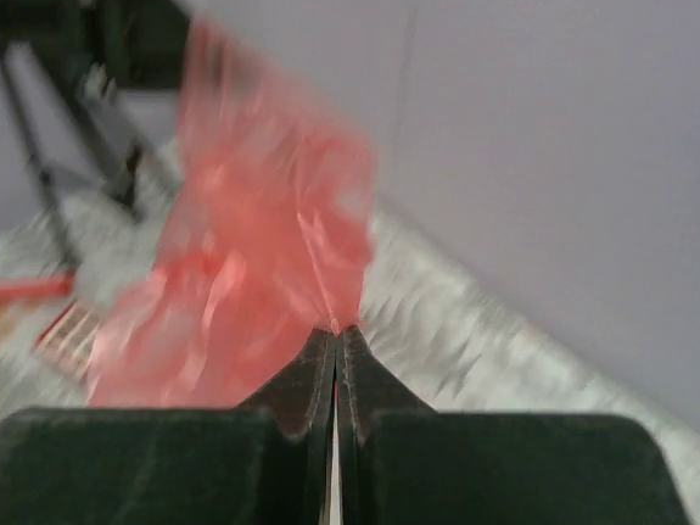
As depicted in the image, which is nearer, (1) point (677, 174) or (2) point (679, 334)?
(1) point (677, 174)

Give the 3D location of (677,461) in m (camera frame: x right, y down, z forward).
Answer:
(0.322, 0.195, 0.469)

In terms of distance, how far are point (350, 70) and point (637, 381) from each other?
1.535 ft

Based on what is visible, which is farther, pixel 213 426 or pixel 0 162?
pixel 0 162

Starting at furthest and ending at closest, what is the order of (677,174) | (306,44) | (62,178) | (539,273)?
(62,178) → (306,44) → (539,273) → (677,174)

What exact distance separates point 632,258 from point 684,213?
6.6cm

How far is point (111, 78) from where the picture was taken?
27.1 centimetres

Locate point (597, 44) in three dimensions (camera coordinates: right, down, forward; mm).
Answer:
(178, -157, 347)

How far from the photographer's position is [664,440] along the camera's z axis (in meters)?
0.481

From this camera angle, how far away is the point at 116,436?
0.106ft

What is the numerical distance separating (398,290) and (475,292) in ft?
0.307

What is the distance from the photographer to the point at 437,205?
58.5 cm

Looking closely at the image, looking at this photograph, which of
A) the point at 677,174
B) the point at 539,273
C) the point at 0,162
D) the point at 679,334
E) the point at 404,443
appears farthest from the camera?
the point at 0,162

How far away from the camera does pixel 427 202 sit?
1.961 feet

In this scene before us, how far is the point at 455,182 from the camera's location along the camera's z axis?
53.8 centimetres

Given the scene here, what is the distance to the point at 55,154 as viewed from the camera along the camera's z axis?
27.68 inches

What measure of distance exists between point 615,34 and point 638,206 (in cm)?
13.7

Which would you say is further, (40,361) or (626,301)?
(40,361)

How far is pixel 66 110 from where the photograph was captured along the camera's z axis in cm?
51.2

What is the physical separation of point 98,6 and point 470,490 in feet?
1.003

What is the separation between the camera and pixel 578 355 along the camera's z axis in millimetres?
534

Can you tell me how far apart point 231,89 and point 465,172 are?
29.3cm

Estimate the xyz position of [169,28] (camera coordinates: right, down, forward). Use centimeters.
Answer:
(-10.6, -13.7, 27.7)
